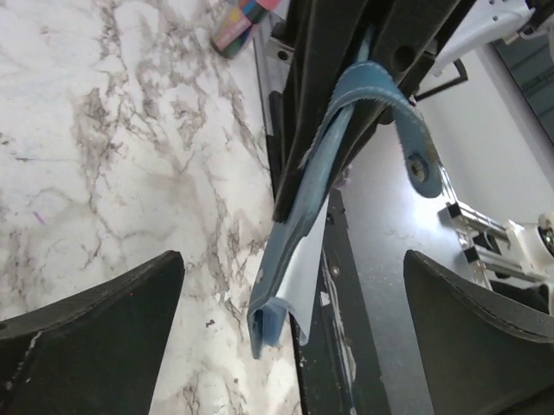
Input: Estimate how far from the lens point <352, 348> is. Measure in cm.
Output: 42.5 centimetres.
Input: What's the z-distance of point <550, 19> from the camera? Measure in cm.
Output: 39.8 centimetres.
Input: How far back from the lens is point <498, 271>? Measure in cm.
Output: 81.9 centimetres.
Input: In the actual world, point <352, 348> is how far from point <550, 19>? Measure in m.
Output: 0.440 metres.
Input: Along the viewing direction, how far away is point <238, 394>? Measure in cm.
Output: 31.8 centimetres.
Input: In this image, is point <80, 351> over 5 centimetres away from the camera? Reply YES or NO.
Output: YES.
